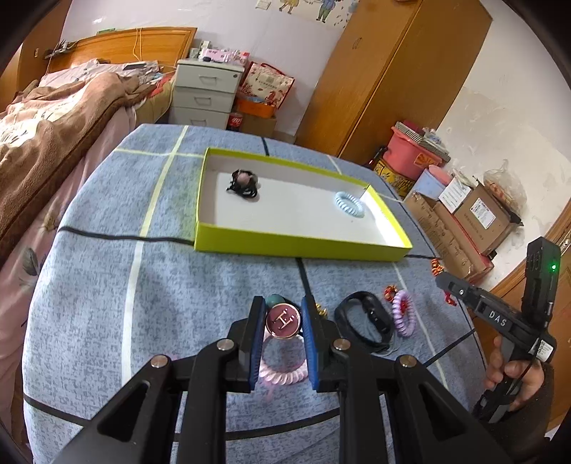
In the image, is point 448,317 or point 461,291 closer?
point 461,291

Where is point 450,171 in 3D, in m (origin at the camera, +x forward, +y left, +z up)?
(0.933, -0.970, 0.425)

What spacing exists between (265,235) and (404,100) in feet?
4.02

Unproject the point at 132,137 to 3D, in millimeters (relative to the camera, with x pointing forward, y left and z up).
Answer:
(269, 248, 179)

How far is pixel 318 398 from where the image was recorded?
0.444 feet

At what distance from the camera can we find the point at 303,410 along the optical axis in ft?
0.41

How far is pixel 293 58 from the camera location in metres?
1.23

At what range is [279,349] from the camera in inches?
6.20

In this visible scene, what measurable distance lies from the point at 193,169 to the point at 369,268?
26.4 centimetres

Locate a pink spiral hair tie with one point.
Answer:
(284, 371)

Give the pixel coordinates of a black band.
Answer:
(368,321)

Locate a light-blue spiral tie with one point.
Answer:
[350, 203]

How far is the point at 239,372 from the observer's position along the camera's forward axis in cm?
6.2

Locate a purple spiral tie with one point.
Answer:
[403,316]

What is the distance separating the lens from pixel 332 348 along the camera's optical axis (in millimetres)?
71

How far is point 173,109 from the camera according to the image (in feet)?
3.34

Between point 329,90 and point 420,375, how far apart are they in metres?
1.65

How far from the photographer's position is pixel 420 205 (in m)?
0.72

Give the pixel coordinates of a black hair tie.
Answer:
(243,183)

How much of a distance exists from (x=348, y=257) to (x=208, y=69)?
1274 millimetres

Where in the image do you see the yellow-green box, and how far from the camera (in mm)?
(300, 248), 214 mm

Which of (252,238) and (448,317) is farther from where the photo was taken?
(448,317)

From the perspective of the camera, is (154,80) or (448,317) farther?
(154,80)
